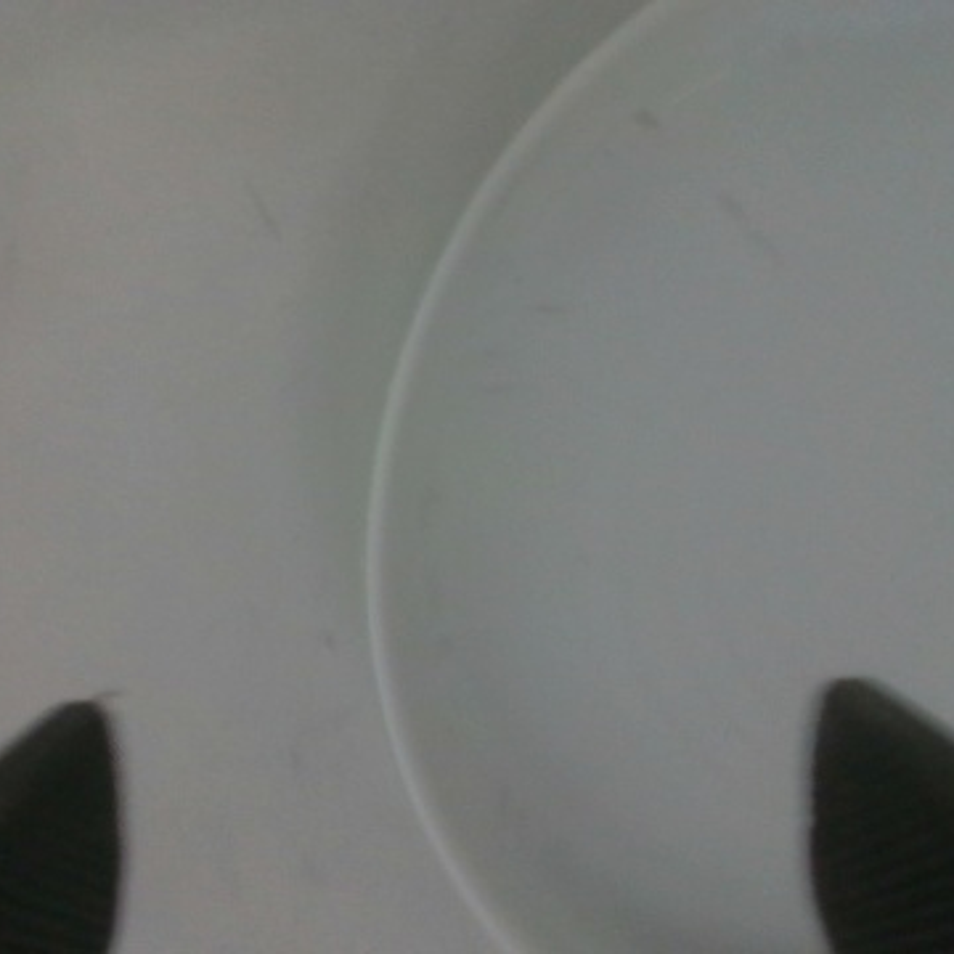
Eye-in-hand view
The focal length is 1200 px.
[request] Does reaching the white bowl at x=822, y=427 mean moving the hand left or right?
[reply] right
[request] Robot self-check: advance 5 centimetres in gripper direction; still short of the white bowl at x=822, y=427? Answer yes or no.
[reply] Yes
